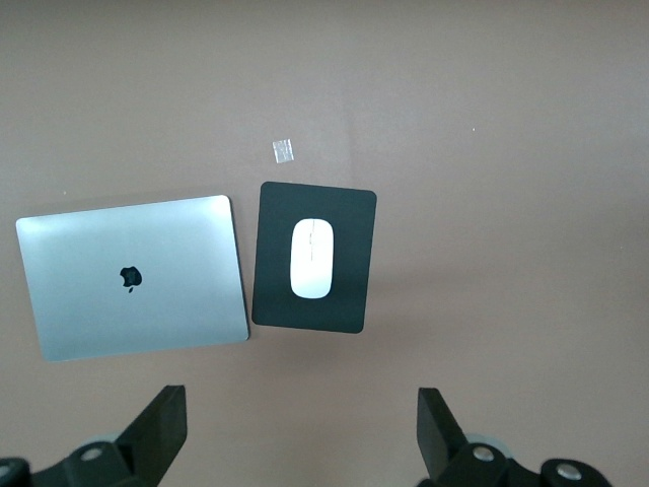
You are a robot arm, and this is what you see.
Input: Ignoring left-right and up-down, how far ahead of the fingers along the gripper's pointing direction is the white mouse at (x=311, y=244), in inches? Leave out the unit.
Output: 15.6
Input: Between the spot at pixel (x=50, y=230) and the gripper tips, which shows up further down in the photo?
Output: The gripper tips.
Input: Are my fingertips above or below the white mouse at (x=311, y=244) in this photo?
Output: Below.
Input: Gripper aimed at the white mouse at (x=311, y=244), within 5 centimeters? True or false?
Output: True.
